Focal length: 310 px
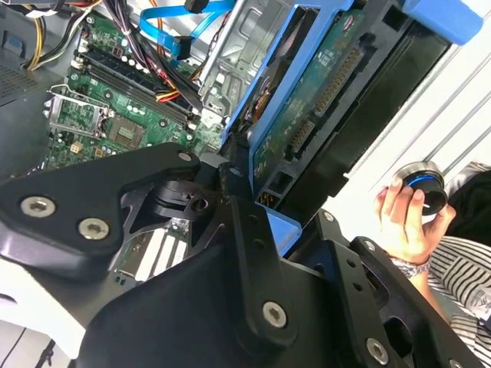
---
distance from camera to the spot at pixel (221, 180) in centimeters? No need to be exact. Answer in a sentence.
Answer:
The estimated depth of the spot at pixel (221, 180) from the camera is 11 centimetres.
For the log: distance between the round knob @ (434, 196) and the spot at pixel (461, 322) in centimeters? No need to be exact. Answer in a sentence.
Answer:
The spot at pixel (461, 322) lies at a distance from the round knob @ (434, 196) of about 41 centimetres.
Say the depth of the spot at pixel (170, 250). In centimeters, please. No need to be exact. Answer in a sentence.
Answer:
The distance from the camera to the spot at pixel (170, 250) is 47 centimetres.
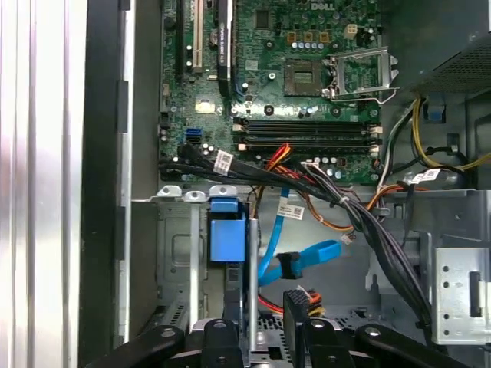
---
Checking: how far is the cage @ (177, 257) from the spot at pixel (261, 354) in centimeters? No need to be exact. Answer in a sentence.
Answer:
The distance of the cage @ (177, 257) from the spot at pixel (261, 354) is about 14 centimetres.
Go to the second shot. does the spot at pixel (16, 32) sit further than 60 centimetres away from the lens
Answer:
No.
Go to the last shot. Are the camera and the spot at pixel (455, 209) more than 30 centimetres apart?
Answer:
No.
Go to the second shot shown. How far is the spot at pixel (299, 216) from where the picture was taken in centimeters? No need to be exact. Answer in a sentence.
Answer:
From the look of it, the spot at pixel (299, 216) is 29 centimetres from the camera.
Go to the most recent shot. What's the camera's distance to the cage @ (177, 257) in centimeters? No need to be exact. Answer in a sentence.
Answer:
In camera coordinates, the cage @ (177, 257) has a depth of 34 centimetres.
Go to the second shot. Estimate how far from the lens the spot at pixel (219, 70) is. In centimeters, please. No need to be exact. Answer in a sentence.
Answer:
The spot at pixel (219, 70) sits 27 centimetres from the camera.
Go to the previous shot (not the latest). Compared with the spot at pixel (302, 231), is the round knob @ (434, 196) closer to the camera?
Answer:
No.
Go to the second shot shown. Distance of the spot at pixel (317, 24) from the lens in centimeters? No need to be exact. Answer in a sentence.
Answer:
The distance between the lens and the spot at pixel (317, 24) is 34 centimetres.
